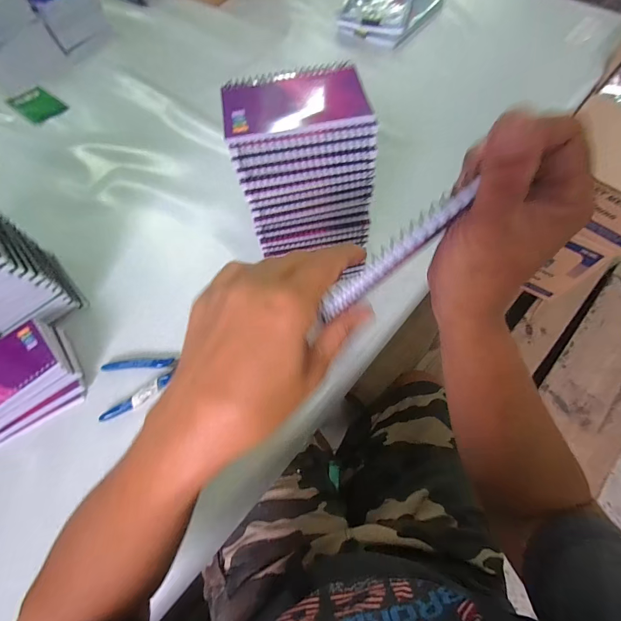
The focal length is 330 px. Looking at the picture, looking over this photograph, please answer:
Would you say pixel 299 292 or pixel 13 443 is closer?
pixel 299 292

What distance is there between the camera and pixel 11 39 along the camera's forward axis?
68.6 cm

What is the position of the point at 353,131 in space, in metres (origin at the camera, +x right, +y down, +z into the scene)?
(0.037, -0.154, 0.284)

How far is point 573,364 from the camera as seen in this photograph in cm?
101.6

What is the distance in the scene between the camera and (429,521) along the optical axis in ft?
1.37

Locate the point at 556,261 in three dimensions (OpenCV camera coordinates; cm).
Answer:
(74.0, -14.9, 99.5)

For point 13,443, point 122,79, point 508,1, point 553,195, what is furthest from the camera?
point 508,1

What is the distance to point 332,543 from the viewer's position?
0.41 meters

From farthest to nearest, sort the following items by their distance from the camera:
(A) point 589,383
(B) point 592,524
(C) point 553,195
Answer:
1. (A) point 589,383
2. (B) point 592,524
3. (C) point 553,195

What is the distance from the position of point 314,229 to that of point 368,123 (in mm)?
122

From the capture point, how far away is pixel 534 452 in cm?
24.7

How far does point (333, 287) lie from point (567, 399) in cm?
116.0

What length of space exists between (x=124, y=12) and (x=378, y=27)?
0.63m

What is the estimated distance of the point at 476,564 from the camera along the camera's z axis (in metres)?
0.39

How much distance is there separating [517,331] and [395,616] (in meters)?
1.06

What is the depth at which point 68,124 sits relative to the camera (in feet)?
2.22

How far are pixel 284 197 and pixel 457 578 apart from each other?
47.4cm

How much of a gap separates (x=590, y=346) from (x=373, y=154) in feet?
3.70

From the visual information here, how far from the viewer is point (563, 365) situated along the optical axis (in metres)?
1.02

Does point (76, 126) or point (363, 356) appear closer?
point (363, 356)

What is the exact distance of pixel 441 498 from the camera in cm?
44.8

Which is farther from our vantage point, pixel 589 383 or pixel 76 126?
pixel 589 383

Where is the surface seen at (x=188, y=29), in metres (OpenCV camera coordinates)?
(-0.296, -0.681, 0.800)
